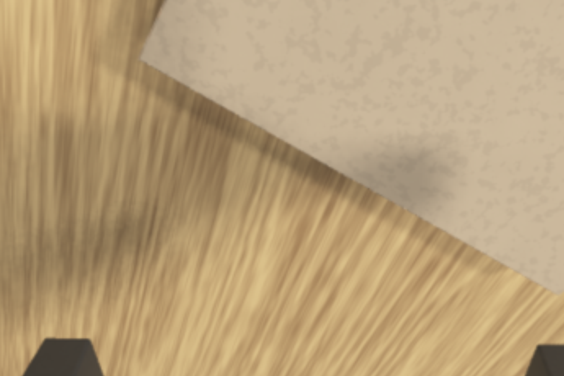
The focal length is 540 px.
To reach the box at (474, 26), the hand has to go right.
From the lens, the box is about 0.16 meters away.
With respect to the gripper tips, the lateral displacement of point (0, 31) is 0.11 meters left.
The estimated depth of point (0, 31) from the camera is 0.19 meters.
